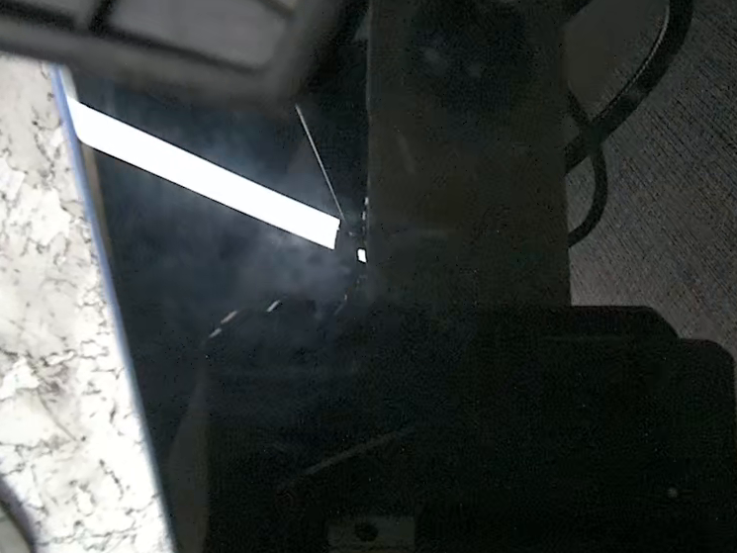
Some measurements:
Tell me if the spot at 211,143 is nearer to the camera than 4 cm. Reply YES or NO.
NO

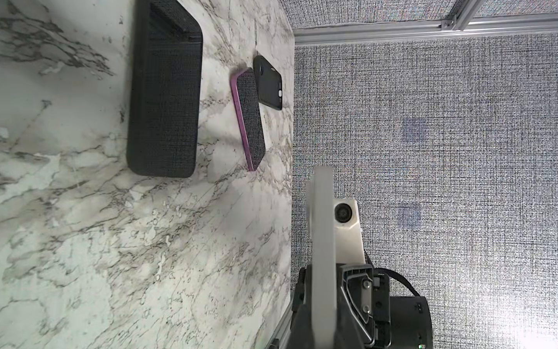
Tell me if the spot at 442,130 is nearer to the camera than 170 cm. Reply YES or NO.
YES

